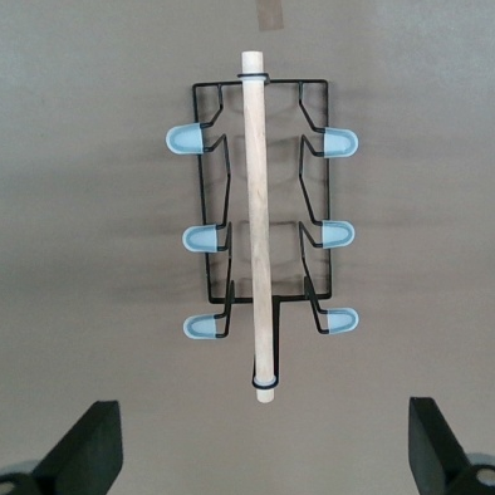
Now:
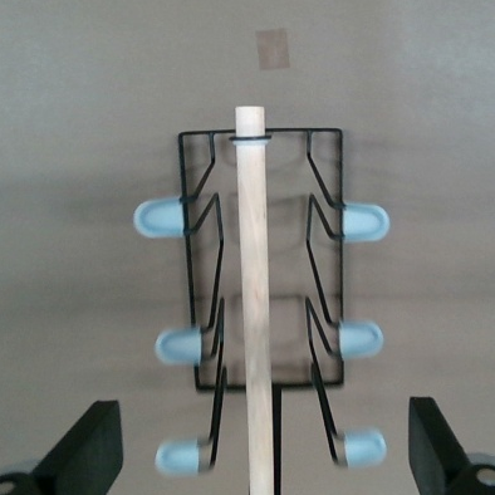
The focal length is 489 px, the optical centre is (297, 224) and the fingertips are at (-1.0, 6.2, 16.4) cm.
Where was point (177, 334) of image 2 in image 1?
[198, 230]
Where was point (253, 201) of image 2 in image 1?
[255, 123]
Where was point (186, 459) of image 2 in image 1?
[207, 327]
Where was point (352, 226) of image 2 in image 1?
[330, 146]
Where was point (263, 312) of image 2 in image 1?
[263, 207]
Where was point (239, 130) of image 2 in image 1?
[244, 69]
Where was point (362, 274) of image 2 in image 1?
[346, 204]
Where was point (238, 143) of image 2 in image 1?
[243, 79]
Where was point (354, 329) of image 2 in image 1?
[334, 226]
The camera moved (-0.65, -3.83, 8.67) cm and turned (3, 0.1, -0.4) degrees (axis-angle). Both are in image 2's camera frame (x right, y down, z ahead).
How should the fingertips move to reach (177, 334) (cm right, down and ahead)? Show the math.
In image 1: (198, 230)
Lens distortion: small
Without the rotation = (198, 230) rotated by (-3, -0.1, 0.4) degrees = (197, 255)
Disparity in y = 255 - 334 = -79 px
Pixels from centre = 255 - 224 = 31 px
Depth = (focal length * move down - pixels from centre * move ahead) / disparity = (489 * (-3.83) - 31 * 8.67) / (-79) = (-1872.87 - 268.77) / (-79) = -2141.64 / (-79) = 27.1 cm
Right of the camera = (x - centre x) * depth / focal length = (177 - 297) * 27.1 / 489 = -6.7 cm
Down from the camera = (y - centre y) * depth / focal length = (334 - 224) * 27.1 / 489 = 6.1 cm
From the fingertips = (right, down, depth) - fingertips = (-6.7, 6.1, 27.1) - (-1.0, 6.2, 16.4) = (-5.7, -0.1, 10.7) cm
Between the fingers? no
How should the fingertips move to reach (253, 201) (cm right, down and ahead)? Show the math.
In image 1: (255, 123)
Lens distortion: small
Without the rotation = (255, 123) rotated by (-3, -0.1, 0.4) degrees = (255, 149)
Disparity in y = 149 - 201 = -52 px
Pixels from centre = 149 - 224 = -75 px
Depth = (focal length * move down - pixels from centre * move ahead) / disparity = (489 * (-3.83) - (-75) * 8.67) / (-52) = (-1872.87 - (-650.25)) / (-52) = -1222.62 / (-52) = 23.5 cm
Right of the camera = (x - centre x) * depth / focal length = (253 - 297) * 23.5 / 489 = -2.1 cm
Down from the camera = (y - centre y) * depth / focal length = (201 - 224) * 23.5 / 489 = -1.1 cm
From the fingertips = (right, down, depth) - fingertips = (-2.1, -1.1, 23.5) - (-1.0, 6.2, 16.4) = (-1.1, -7.3, 7.1) cm
Between the fingers? no
